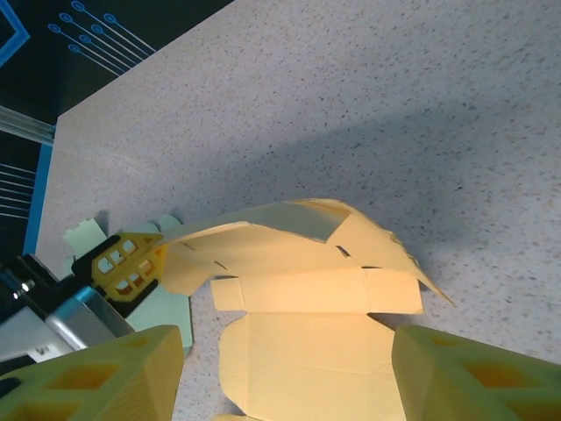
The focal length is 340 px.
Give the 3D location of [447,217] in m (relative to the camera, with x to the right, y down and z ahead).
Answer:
(0.135, 0.002, 0.278)

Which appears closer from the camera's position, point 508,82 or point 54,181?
point 508,82

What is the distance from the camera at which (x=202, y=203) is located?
0.445 m

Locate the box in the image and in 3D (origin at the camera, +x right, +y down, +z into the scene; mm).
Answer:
[307, 351], at (24, 127, 318)

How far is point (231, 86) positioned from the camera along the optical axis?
46.2 centimetres

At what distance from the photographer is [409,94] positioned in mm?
317

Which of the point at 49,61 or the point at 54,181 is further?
the point at 54,181

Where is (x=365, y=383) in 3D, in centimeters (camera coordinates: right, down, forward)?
(6.9, 14.1, 28.3)

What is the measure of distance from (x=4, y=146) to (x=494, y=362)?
3.239 feet

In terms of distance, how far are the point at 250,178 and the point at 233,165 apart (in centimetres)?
3.6

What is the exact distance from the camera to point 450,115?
29.3 cm

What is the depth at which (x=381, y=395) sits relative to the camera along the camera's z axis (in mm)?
274

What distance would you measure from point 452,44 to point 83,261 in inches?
13.71

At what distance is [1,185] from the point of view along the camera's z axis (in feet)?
2.466

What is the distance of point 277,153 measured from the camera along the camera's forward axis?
0.392 metres

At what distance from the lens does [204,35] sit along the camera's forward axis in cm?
52.3

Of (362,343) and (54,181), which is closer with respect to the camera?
(362,343)

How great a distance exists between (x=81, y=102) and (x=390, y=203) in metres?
0.718
